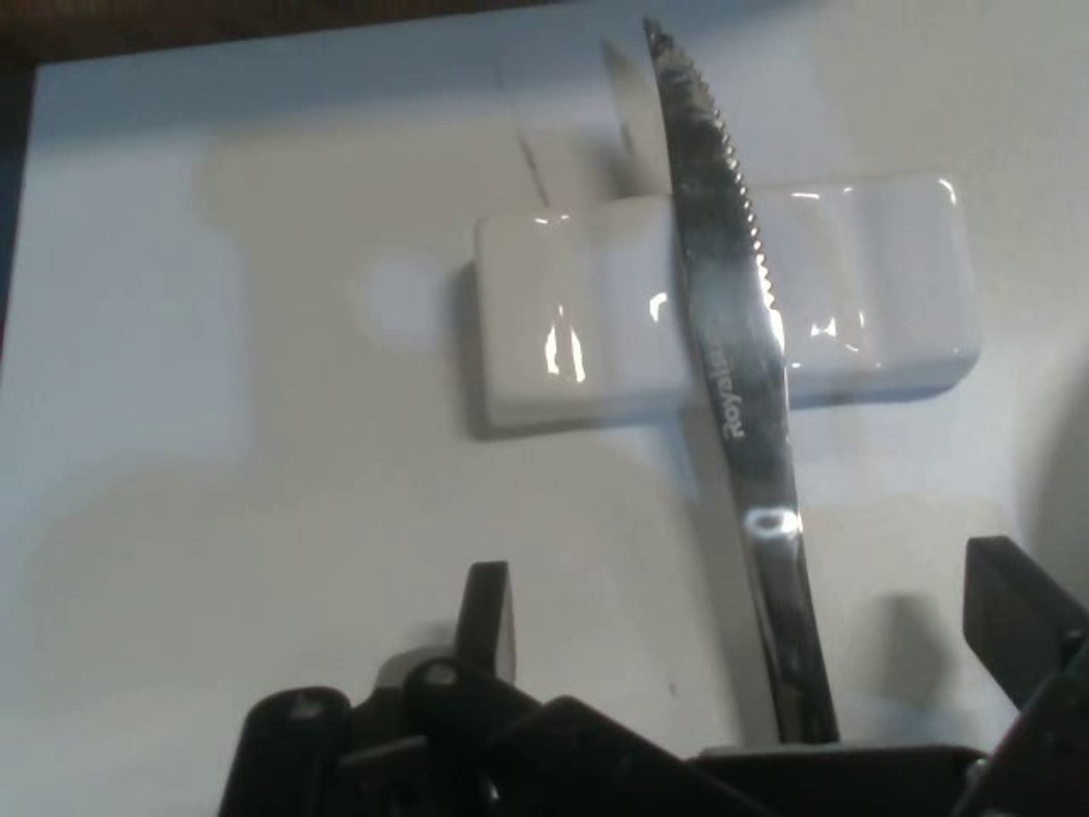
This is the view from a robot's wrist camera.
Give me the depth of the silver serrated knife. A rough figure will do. roughly 210 mm
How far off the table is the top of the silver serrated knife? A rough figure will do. roughly 28 mm
